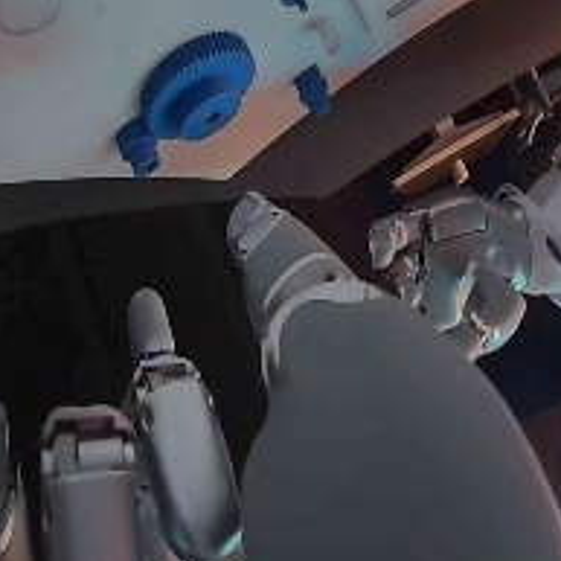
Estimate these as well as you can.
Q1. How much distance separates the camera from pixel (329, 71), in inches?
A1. Looks like 10.8 inches.

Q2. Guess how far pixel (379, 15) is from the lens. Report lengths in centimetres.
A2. That's 21.8 centimetres.

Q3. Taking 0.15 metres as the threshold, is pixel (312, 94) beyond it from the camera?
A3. yes

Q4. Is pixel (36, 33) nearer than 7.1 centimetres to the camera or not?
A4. no

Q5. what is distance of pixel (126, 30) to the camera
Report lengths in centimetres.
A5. I'd estimate 14.0 centimetres.

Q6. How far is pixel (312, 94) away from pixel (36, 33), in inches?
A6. Approximately 7.1 inches.

